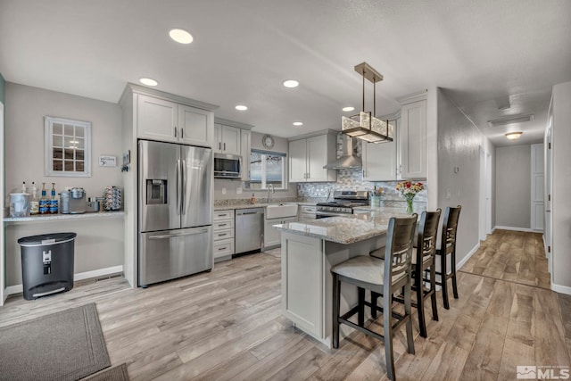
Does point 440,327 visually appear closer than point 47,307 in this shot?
Yes

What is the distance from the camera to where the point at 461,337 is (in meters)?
2.06

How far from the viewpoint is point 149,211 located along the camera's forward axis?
10.2 feet

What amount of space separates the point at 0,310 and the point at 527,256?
7363mm

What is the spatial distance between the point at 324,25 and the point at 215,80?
4.72ft

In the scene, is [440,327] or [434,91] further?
[434,91]

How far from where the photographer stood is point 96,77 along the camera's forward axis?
2.74m

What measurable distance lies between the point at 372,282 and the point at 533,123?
508 cm

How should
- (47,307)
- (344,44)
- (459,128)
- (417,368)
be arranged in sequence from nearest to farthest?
(417,368), (344,44), (47,307), (459,128)

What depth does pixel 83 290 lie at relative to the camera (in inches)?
118

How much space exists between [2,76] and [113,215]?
1.84 meters

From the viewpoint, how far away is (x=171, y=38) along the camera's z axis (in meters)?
2.04

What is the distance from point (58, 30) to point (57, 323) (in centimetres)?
248

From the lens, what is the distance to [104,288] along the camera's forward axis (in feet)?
10.0

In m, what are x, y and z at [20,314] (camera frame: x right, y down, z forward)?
(-2.59, 1.21, 2.46)

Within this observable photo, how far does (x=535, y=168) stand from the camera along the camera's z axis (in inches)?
254

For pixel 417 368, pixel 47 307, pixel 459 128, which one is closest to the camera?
pixel 417 368

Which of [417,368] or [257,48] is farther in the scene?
[257,48]

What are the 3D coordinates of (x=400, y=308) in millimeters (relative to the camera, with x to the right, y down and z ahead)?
(1168, 1200, 2572)

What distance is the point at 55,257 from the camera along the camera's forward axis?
2.85 m

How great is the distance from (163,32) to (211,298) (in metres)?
2.57

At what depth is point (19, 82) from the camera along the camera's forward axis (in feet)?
9.50

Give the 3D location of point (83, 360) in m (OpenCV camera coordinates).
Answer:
(-1.45, 1.22, 1.81)
